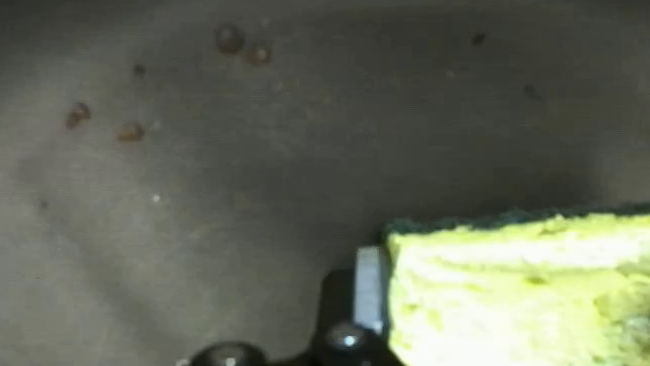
1. What's the depth to the yellow sponge seen at column 531, row 323?
Depth: 15.2 cm.
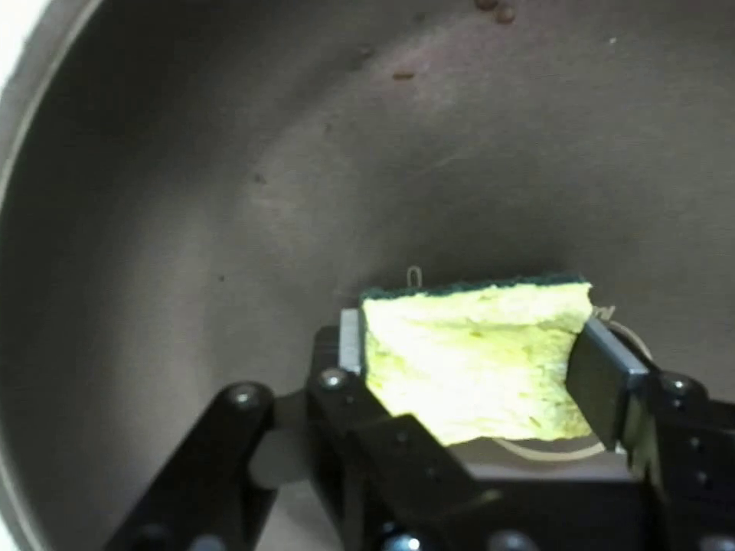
2. What's the depth to the sponge seen at column 479, row 367?
Depth: 15.9 cm.
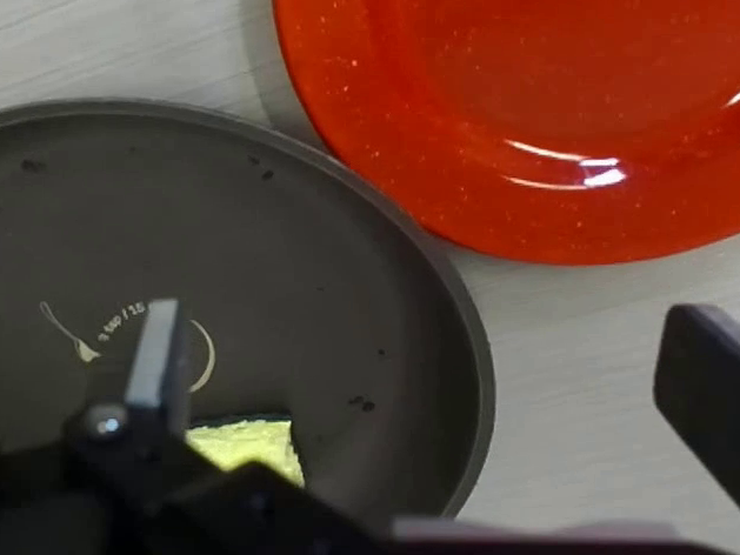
3. What's the depth to the red plate seen at column 633, row 24?
Depth: 34.8 cm.
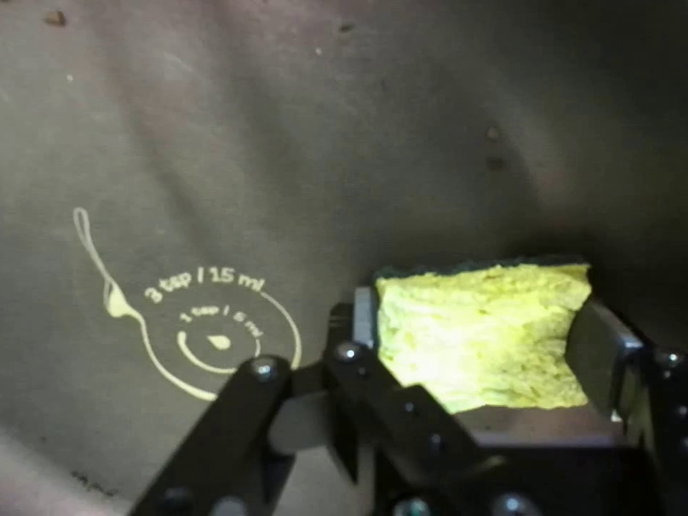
4. What's the depth to the spot at column 382, row 374?
Depth: 11.4 cm.
